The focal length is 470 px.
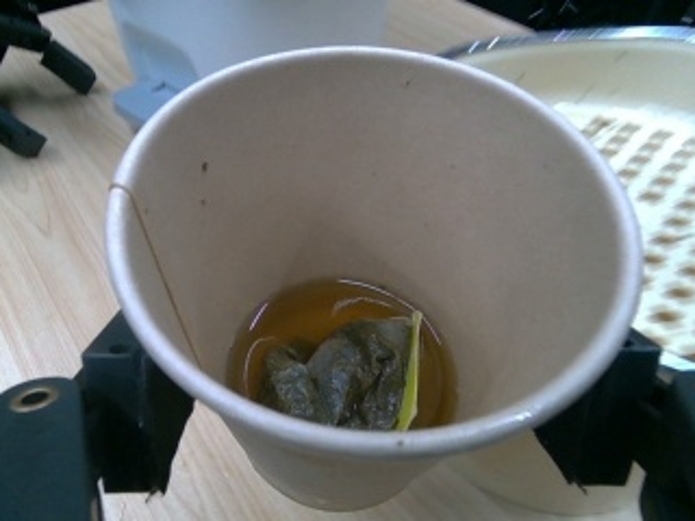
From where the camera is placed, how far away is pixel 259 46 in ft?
0.89

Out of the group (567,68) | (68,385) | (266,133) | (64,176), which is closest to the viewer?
(68,385)

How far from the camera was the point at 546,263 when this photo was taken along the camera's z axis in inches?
3.36

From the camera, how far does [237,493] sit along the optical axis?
0.19 m

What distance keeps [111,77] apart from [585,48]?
0.37 meters

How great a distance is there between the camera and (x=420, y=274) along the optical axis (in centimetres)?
13.2

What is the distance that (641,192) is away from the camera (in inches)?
6.58

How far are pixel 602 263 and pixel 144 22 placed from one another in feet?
1.00

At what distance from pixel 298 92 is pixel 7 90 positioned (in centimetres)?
41.1

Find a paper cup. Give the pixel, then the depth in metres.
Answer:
[370, 218], 0.124 metres

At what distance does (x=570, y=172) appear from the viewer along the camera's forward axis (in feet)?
0.26

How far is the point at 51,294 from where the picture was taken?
0.805 ft

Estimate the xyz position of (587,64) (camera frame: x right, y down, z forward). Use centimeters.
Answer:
(9.3, -7.7, 19.1)

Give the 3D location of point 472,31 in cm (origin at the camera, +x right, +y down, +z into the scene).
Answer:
(12.2, -22.7, 47.7)

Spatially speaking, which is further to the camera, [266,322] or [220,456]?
[220,456]

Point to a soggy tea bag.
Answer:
(337, 376)

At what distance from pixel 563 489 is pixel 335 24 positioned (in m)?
0.28

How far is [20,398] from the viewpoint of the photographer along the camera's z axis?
0.200 ft

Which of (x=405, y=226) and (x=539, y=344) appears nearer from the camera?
(x=539, y=344)
